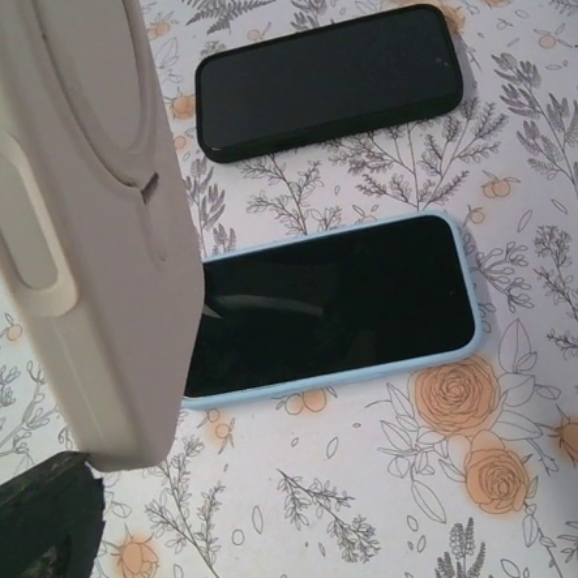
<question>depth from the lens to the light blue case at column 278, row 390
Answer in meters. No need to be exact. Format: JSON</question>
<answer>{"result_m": 0.26}</answer>
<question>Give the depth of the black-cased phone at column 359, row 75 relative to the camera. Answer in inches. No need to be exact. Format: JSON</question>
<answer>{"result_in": 12}</answer>
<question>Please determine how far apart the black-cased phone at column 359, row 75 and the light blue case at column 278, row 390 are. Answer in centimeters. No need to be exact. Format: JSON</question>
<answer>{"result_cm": 18}</answer>
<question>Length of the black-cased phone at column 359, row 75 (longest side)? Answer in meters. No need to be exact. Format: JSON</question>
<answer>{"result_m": 0.15}</answer>
